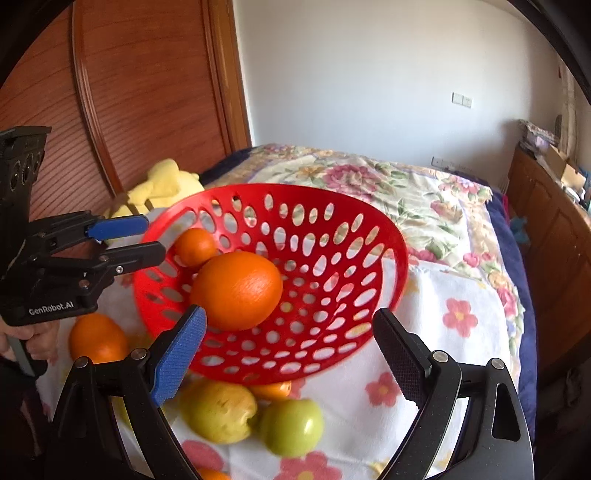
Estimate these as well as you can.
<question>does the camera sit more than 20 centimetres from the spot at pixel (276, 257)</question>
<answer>Yes.</answer>
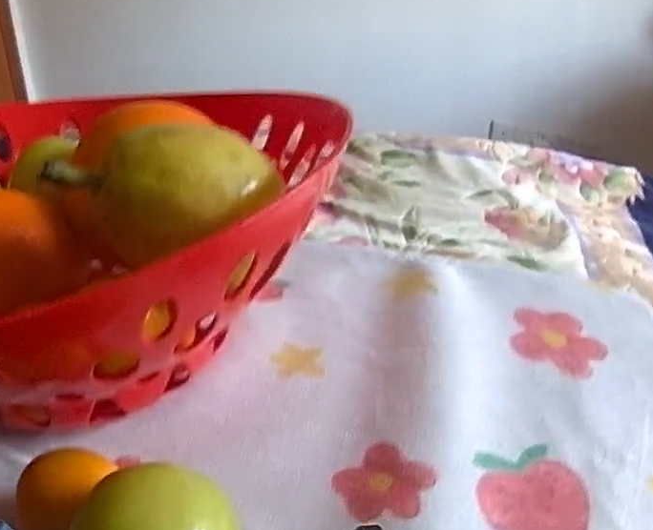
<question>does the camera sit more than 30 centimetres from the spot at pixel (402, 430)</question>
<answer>No.</answer>
